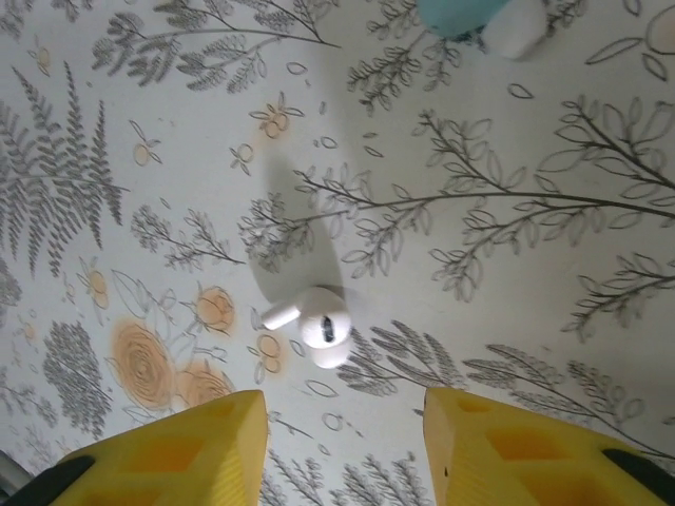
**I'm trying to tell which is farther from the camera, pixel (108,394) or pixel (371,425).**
pixel (108,394)

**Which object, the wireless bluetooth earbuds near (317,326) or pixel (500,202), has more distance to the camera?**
the wireless bluetooth earbuds near (317,326)

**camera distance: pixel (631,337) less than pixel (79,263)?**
yes

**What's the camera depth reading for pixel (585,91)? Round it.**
about 8 centimeters

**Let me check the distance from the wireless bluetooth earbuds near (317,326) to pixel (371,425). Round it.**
about 4 centimeters

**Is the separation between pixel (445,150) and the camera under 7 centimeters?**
no

